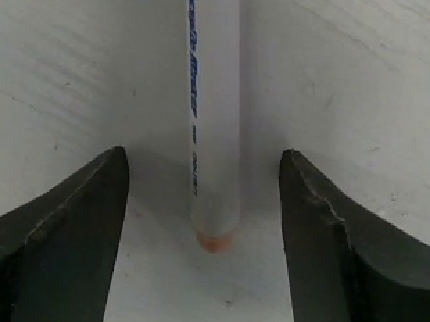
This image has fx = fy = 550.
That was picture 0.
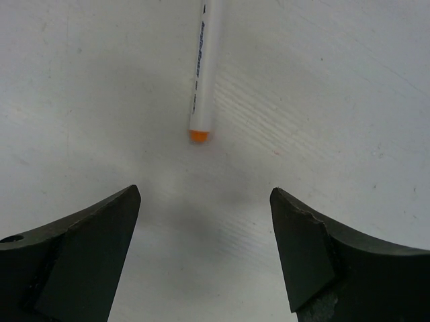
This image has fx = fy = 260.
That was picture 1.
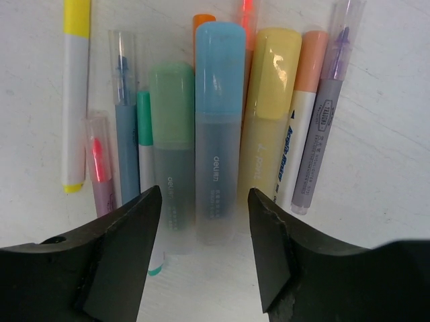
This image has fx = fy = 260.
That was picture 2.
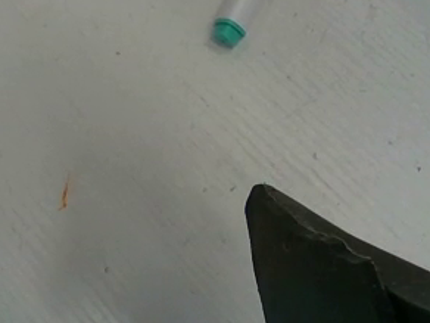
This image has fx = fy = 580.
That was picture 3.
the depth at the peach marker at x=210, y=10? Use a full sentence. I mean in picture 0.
Looking through the camera, the peach marker at x=210, y=10 is about 12.8 centimeters away.
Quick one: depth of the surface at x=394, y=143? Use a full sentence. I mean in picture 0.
The camera sees the surface at x=394, y=143 at a depth of 14.7 centimeters.
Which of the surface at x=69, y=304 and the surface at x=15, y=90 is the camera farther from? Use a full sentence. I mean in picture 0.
Between the surface at x=15, y=90 and the surface at x=69, y=304, the one that lies farther from the camera is the surface at x=15, y=90.
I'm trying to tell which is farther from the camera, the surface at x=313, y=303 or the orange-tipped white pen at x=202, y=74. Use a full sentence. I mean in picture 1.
Ranking the surface at x=313, y=303 and the orange-tipped white pen at x=202, y=74 by depth, the farther comes out as the orange-tipped white pen at x=202, y=74.
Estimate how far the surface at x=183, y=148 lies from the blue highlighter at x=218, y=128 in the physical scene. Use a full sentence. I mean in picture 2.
The real-world distance between the blue highlighter at x=218, y=128 and the surface at x=183, y=148 is approximately 2.5 centimeters.
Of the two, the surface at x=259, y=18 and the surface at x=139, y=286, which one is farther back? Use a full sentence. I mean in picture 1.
For the surface at x=259, y=18 versus the surface at x=139, y=286, the deeper object is the surface at x=139, y=286.
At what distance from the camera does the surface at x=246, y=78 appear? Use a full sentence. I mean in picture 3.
The camera is separated from the surface at x=246, y=78 by 23.2 centimeters.
